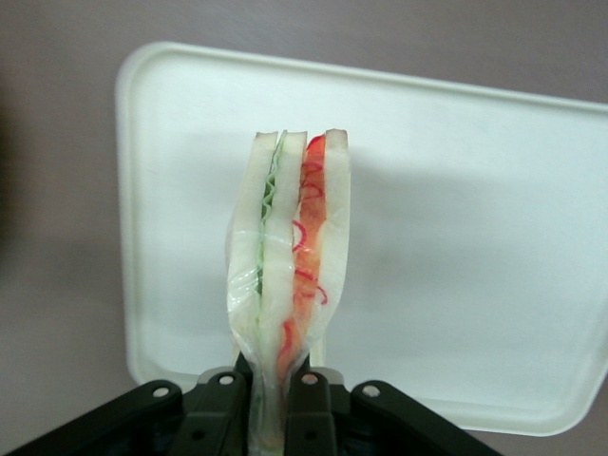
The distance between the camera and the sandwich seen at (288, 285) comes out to 12 cm.
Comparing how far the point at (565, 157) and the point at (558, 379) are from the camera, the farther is the point at (558, 379).
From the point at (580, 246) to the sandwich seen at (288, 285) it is 25 cm.
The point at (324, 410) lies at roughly 10 cm from the camera.
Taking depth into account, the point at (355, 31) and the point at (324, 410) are 21 cm apart.
